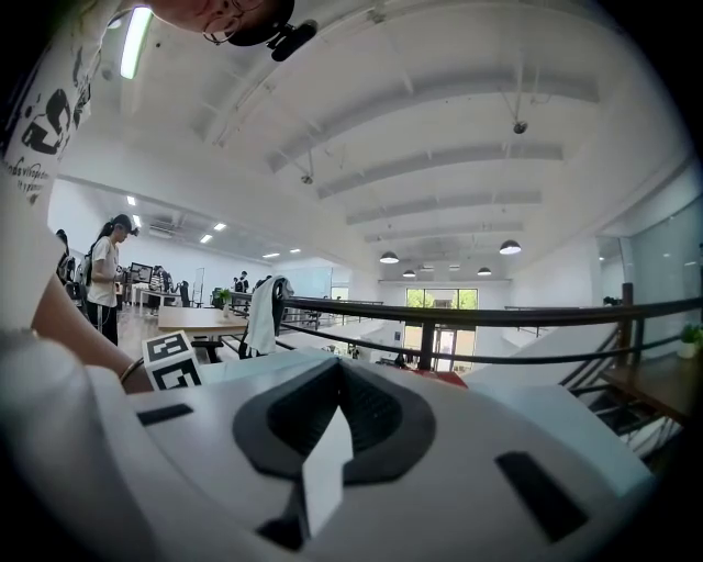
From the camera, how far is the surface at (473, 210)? The depth is 3.76 metres.
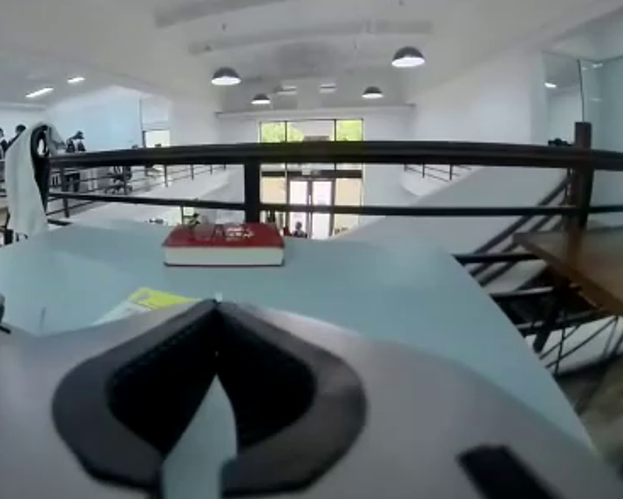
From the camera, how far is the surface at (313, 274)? The depth is 0.57 metres.
